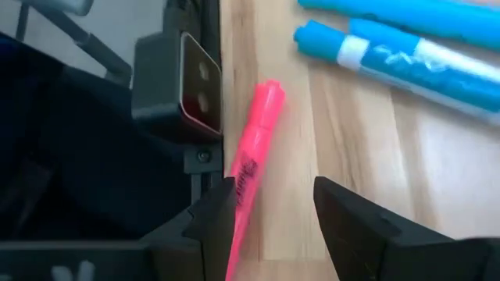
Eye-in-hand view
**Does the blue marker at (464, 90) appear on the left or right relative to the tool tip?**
Right.

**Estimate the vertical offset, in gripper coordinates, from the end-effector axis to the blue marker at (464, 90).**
0.037 meters up.

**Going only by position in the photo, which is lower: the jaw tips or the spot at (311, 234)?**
The spot at (311, 234).

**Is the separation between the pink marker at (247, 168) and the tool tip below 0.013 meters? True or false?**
False.

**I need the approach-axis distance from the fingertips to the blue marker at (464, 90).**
About 0.023 meters.

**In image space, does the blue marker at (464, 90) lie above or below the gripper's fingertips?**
Above.

